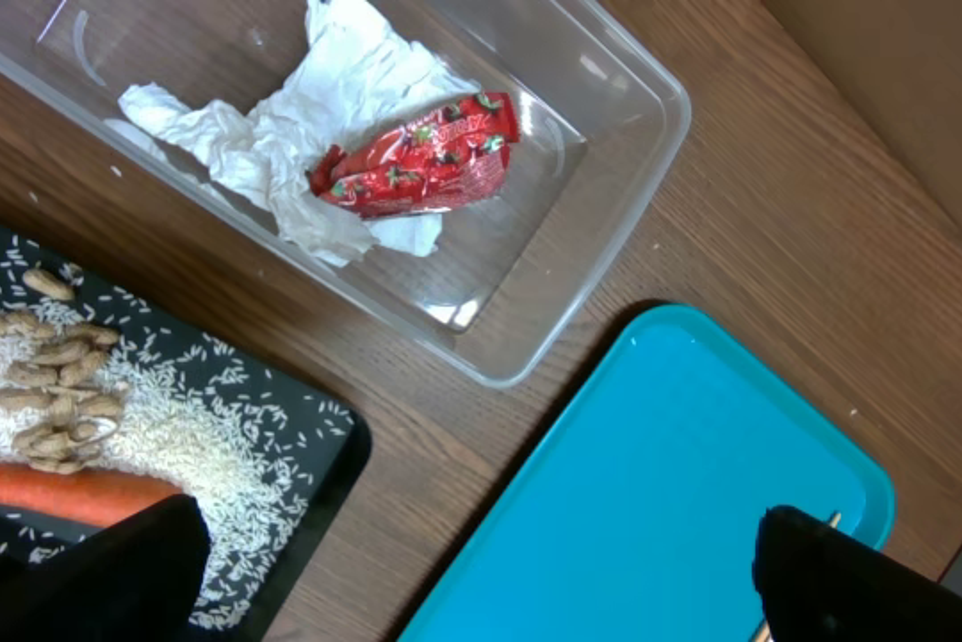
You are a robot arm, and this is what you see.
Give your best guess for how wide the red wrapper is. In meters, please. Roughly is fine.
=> 0.05 m
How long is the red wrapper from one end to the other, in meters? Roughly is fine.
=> 0.11 m
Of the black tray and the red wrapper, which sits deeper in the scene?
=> the black tray
